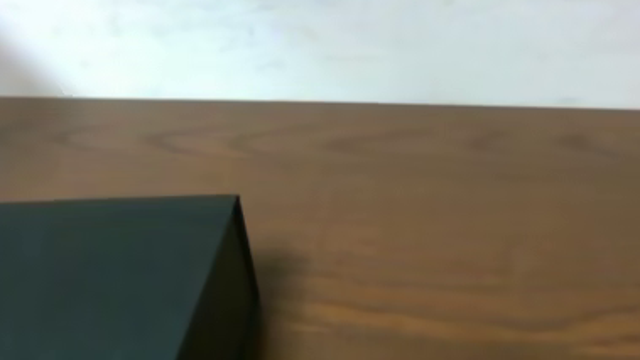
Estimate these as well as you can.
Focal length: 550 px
Query: whats closer to the camera the container at (24, 323) or pixel (553, 49)
1. the container at (24, 323) 2. pixel (553, 49)
Result: 1.
Query: Depth to the white wall at (379, 2), please.
1. 324 mm 2. 564 mm
Result: 2.
Query: Is pixel (362, 340) further back in the scene than pixel (210, 114)?
1. Yes 2. No
Result: 2.
Query: Depth of pixel (374, 66) from the viewer?
1. 320 mm 2. 600 mm
Result: 2.
Query: Which is nearer in depth, pixel (618, 161) or pixel (382, 244)?
1. pixel (618, 161) 2. pixel (382, 244)
Result: 2.
Query: Tell me how far into the scene pixel (475, 176) sits, measured from the camera.
1. 222 mm 2. 2142 mm 3. 1006 mm 4. 473 mm
Result: 4.
Query: how far away is pixel (475, 176) from the container at (24, 323)
1. 173 mm 2. 355 mm
Result: 2.
